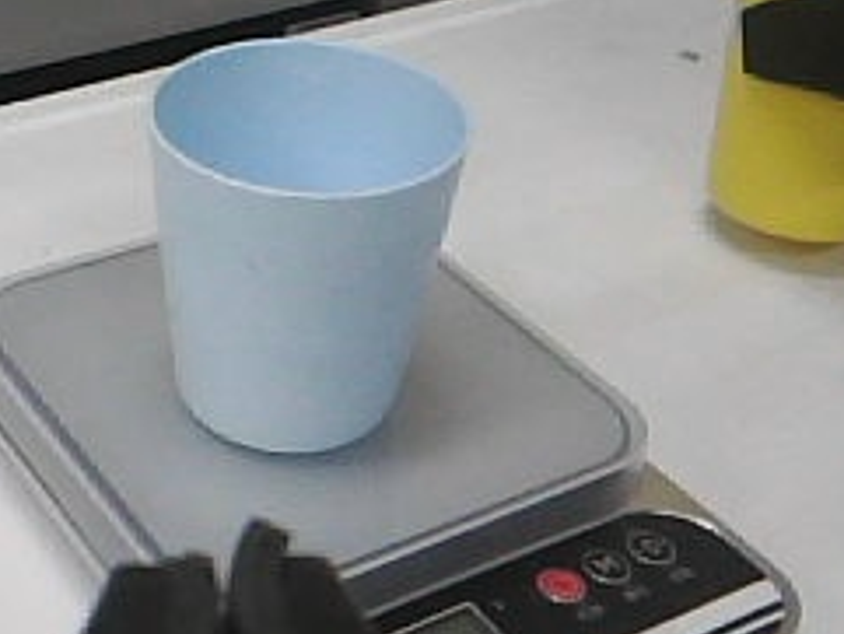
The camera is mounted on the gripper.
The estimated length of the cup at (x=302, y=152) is 10.2 cm.
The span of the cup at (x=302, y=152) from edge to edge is 6.4 cm.
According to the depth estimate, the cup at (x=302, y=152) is 44.4 cm from the camera.
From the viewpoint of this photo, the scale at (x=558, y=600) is 41.1 cm away.
